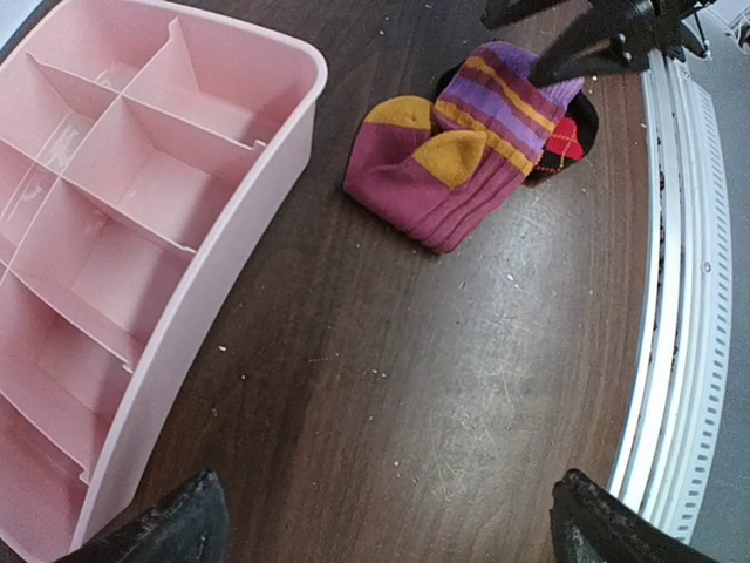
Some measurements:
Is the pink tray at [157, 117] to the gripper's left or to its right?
Left, that's it.
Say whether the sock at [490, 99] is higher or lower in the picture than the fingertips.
In the picture, the sock at [490, 99] appears higher than the fingertips.
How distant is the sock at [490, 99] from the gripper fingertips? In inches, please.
10.5 inches away.
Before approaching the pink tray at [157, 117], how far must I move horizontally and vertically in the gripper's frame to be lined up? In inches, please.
Go 5.2 inches to the left and 4.0 inches up.
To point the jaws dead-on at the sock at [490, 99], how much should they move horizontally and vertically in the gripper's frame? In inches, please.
The in-plane displacement from the gripper axis to the sock at [490, 99] amounts to 2.9 inches to the right and 4.3 inches up.
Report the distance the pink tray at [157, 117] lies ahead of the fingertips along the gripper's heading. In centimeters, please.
14.6 centimeters more.
